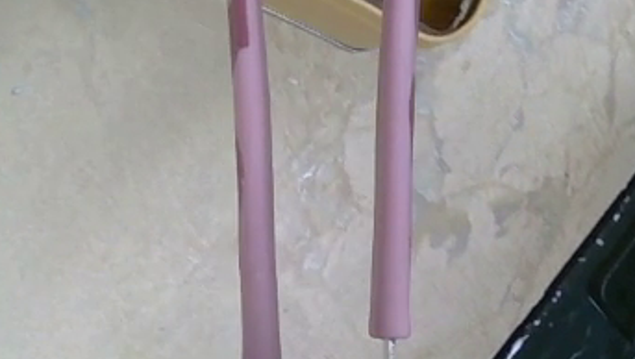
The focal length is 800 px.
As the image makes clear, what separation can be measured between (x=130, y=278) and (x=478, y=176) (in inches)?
6.05

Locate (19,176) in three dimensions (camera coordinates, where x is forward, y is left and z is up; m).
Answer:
(0.268, 0.097, 0.000)

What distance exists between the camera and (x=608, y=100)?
1.227ft

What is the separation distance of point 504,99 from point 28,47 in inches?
7.52

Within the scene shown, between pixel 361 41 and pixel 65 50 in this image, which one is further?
pixel 361 41

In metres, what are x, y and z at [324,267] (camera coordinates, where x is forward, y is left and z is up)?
(0.319, -0.003, -0.036)

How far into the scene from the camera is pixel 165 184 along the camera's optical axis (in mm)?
289

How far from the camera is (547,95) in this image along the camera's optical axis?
0.358 meters

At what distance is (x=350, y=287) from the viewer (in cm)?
32.5

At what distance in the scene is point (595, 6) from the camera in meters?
0.364

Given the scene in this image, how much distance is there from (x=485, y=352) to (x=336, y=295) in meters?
0.086

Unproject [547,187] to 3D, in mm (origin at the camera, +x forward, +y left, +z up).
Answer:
(364, -106, -4)

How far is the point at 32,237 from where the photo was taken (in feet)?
0.891

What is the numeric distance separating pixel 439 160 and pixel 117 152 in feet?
0.433

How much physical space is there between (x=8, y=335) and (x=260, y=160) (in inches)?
7.04

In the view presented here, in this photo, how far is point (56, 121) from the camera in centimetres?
27.2

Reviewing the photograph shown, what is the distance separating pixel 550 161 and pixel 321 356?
0.456ft

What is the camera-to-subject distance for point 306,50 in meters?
0.307

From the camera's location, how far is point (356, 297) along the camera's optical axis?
12.87 inches
